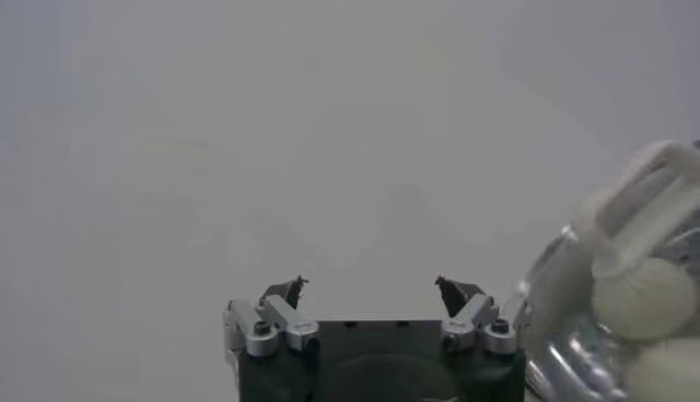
lens-to-steamer located at [613, 318] distance - 0.289m
real distance the steamer located at [613, 318] to the spot at pixel [18, 132] - 0.754m
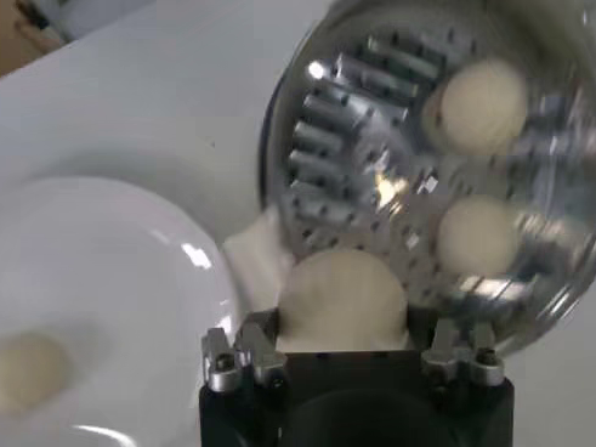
lens-to-spot at pixel [329, 320] distance - 0.217m
real distance the spot at pixel [285, 101] to the spot at pixel [79, 424] - 0.426m
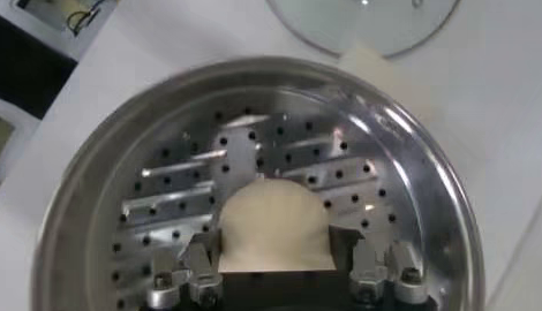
lens-to-tray located at [160, 203] distance - 0.317m
real distance the tray located at [160, 203] to the baozi located at [276, 224] - 0.136m
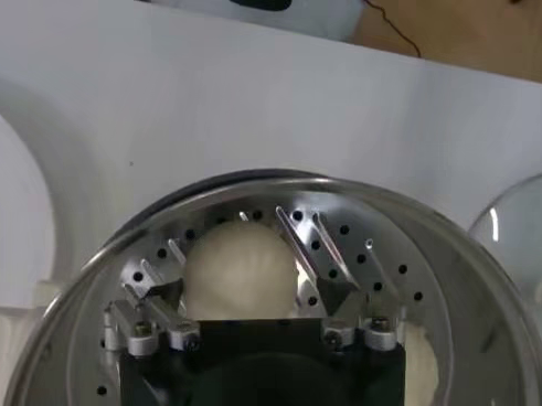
lens-to-spot at pixel [112, 191] distance - 0.369m
real distance the spot at pixel [328, 327] to the spot at pixel [308, 148] - 0.265m
